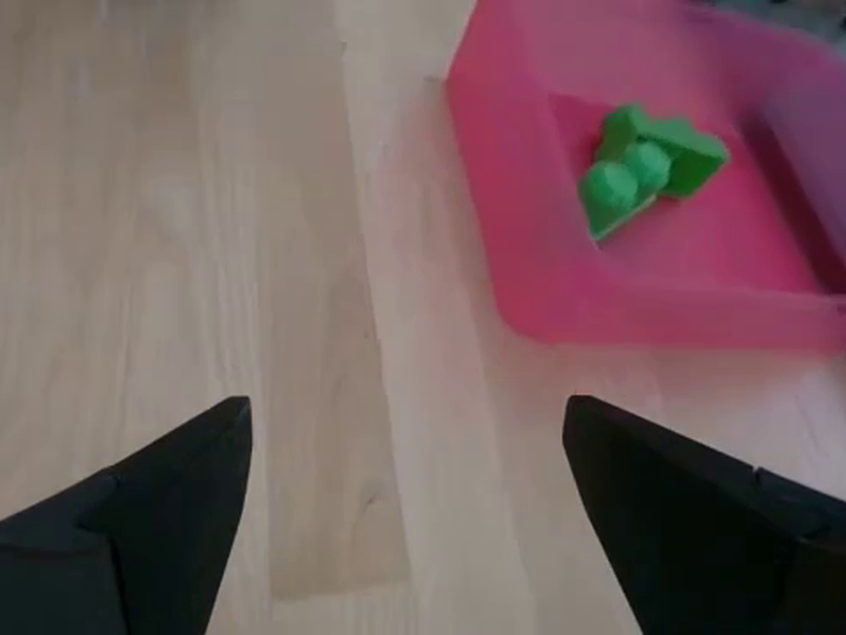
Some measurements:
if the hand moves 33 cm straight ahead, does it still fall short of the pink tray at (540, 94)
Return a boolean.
false
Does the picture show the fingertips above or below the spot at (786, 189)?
below
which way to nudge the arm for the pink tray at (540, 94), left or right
right
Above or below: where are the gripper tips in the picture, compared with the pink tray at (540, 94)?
below
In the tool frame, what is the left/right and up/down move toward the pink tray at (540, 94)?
right by 6.2 cm and up by 6.0 cm
